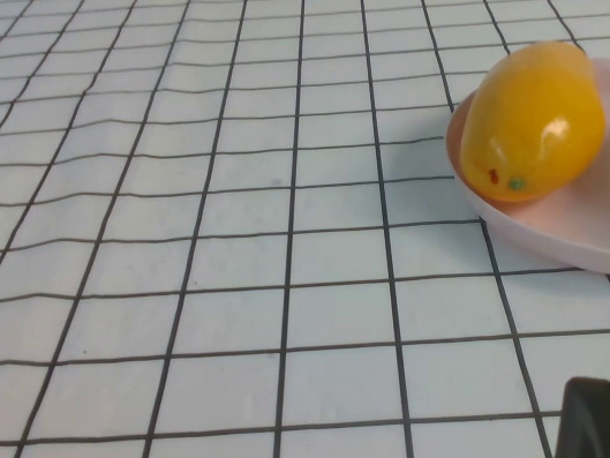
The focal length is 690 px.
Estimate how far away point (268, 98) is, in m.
0.457
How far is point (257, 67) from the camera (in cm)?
49.1
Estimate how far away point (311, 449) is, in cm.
25.7
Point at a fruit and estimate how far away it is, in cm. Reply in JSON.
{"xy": [533, 129], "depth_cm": 30.5}
